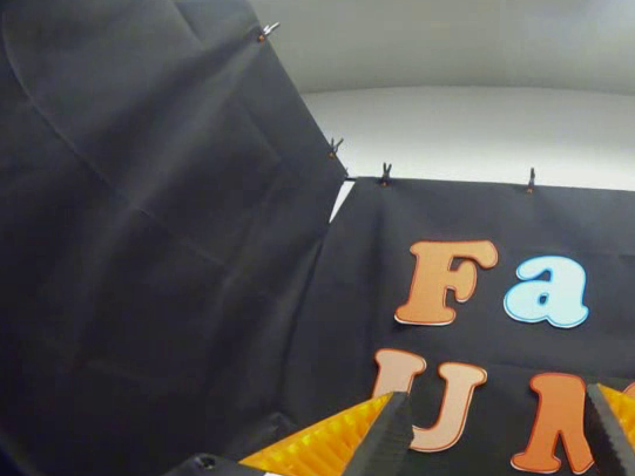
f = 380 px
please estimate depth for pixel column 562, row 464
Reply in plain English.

Approximately 56.0 cm.

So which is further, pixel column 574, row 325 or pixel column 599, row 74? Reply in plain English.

Pixel column 599, row 74 is the more distant one.

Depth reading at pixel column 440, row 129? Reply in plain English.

Estimated at 204.3 cm.

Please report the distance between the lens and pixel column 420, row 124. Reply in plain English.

Roughly 214.6 cm from the viewpoint.

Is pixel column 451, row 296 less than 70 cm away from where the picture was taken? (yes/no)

No.

